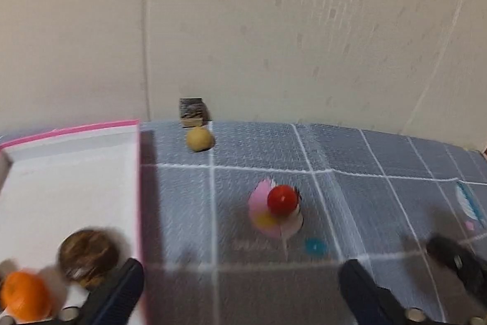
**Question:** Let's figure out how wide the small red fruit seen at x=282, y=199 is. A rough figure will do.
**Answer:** approx. 3 cm

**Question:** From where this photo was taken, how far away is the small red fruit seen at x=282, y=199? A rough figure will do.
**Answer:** approx. 21 cm

